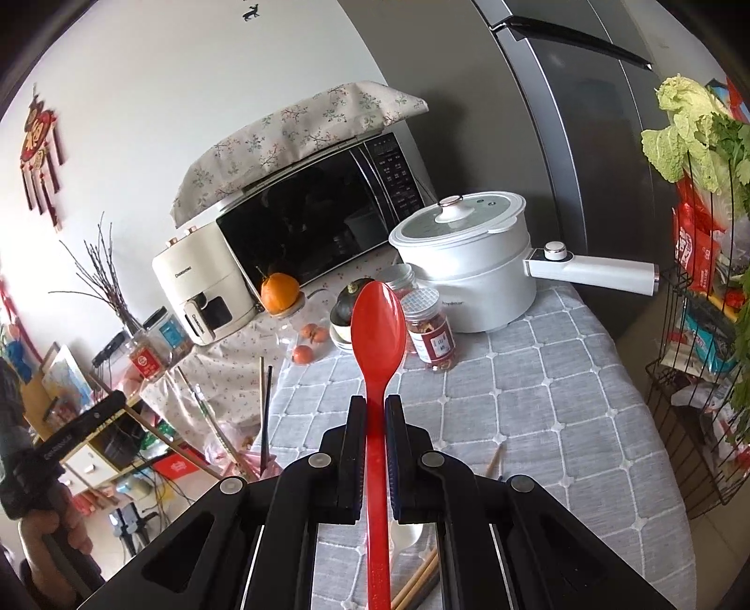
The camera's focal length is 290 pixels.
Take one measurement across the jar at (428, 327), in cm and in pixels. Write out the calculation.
Actual size ≈ 12.4 cm
Edge pixels: (416, 289), (442, 370)
Size in the image = √((442 − 416)² + (370 − 289)²) = 85 px
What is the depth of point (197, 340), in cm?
68.7
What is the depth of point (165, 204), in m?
0.69
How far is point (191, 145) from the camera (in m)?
0.63
